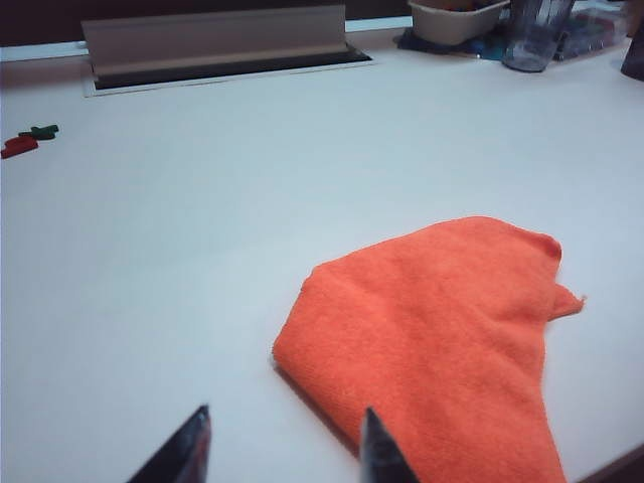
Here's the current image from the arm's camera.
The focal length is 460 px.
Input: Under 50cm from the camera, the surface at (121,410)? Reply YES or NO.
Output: YES
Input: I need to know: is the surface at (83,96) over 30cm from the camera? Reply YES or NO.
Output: YES
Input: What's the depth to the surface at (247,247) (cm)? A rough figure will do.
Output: Approximately 33cm
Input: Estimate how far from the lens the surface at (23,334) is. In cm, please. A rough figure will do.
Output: Approximately 26cm
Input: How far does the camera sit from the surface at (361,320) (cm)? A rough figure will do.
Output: Approximately 26cm
